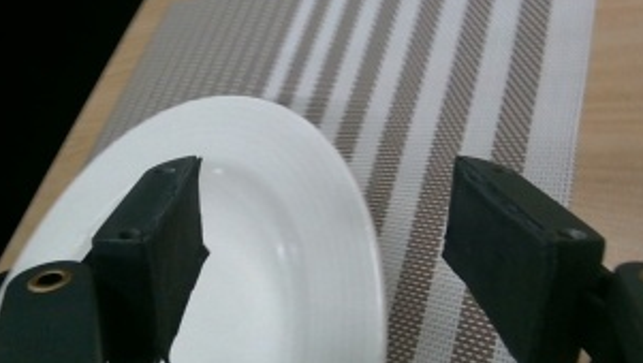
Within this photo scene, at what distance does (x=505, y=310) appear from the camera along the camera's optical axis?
0.278ft

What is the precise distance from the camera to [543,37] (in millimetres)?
180

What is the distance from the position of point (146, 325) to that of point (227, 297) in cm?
12.5

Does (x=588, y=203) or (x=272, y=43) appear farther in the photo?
(x=272, y=43)

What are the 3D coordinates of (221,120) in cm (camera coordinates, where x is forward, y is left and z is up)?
(20.1, 4.4, 2.7)

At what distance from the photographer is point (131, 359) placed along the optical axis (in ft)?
0.259

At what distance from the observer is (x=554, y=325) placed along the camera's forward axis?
0.075m

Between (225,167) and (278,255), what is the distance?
0.044 m

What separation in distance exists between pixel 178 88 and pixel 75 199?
4.01 inches

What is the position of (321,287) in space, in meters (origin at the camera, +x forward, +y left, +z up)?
(0.146, 0.000, -0.033)

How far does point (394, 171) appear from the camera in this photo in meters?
0.186

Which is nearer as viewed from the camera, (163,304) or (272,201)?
(163,304)

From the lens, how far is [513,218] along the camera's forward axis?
0.080 m

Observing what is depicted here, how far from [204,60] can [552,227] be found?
26.5 cm

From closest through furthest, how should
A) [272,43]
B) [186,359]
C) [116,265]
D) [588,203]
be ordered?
[116,265]
[588,203]
[186,359]
[272,43]

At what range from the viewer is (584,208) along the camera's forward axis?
5.78 inches

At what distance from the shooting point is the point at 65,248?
228 mm

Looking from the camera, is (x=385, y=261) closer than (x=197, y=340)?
Yes

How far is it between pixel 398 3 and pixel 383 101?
58 millimetres

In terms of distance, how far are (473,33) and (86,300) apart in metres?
0.182

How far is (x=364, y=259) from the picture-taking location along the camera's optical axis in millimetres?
135

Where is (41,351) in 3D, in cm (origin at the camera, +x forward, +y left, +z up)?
(5.8, 3.6, -2.2)

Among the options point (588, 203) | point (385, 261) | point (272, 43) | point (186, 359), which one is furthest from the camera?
point (272, 43)
